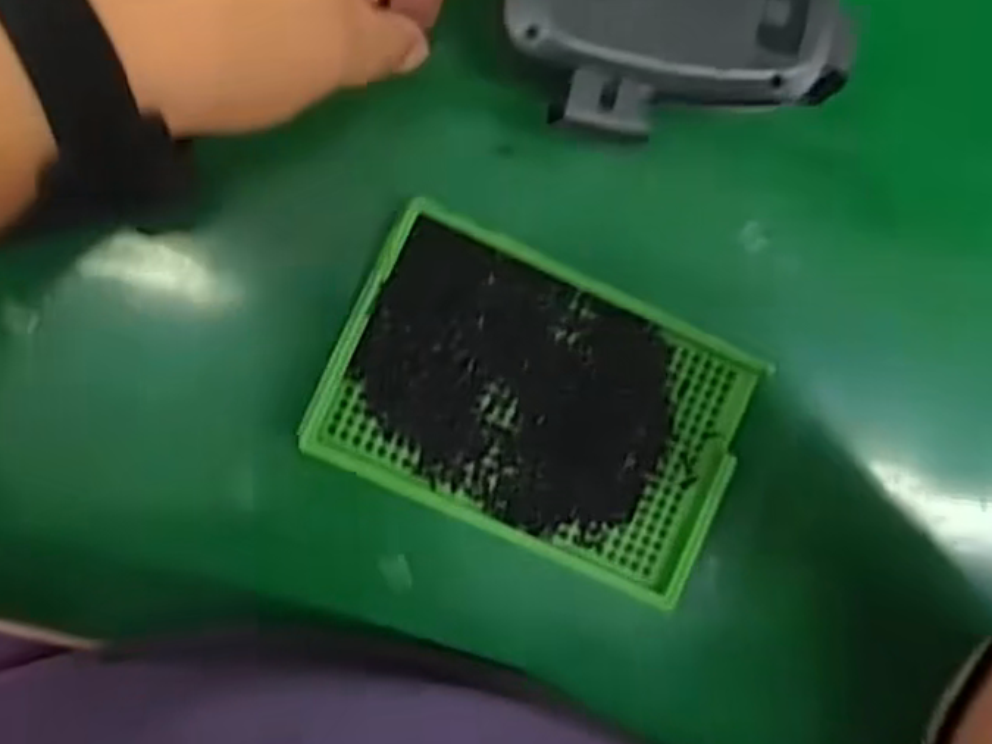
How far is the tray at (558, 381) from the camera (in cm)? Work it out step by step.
Edges: (344, 325), (726, 493)
True size ≈ 14.1 cm
Apparent size = √((726 − 344)² + (493 − 325)²) = 417 px
Focal length ≈ 980 px
Depth = focal length × true size ÷ apparent size = 980 × 14.1 ÷ 417 = 33.1 cm
